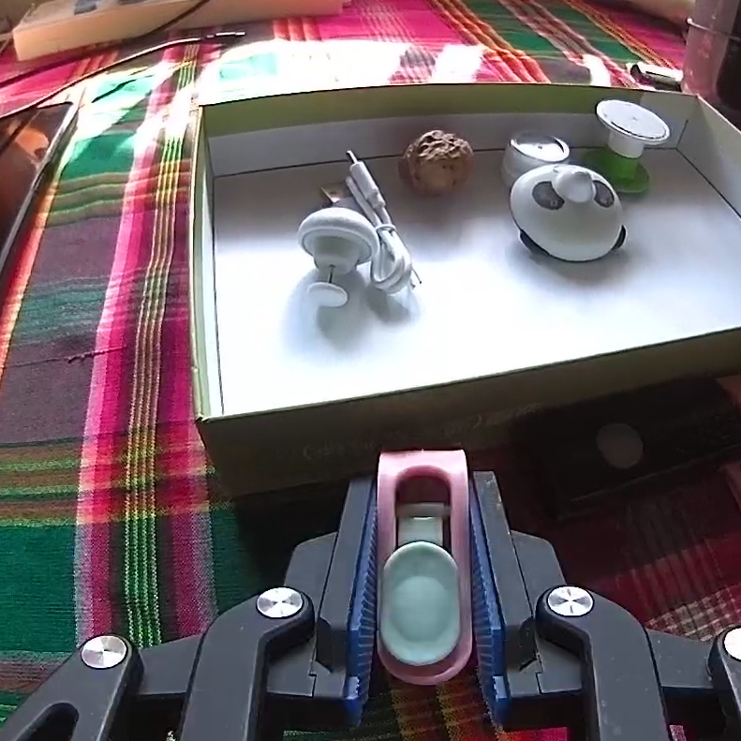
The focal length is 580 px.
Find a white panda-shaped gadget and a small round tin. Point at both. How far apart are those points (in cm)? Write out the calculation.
White panda-shaped gadget: pixel (567, 214), depth ≈ 20.1 cm
Small round tin: pixel (536, 155), depth ≈ 21.9 cm
Offset across the image ≈ 2.9 cm
Depth offset = 21.9 - 20.1 = 1.8 cm
Total distance = √(offset across the image² + depth offset²) = √(2.9² + 1.8²) = 3.4 cm
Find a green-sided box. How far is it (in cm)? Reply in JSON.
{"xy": [515, 382], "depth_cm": 13.0}
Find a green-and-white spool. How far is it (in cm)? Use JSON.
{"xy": [629, 140], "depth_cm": 22.2}
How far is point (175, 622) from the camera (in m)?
0.118
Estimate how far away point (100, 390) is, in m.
0.156
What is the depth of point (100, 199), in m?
0.211
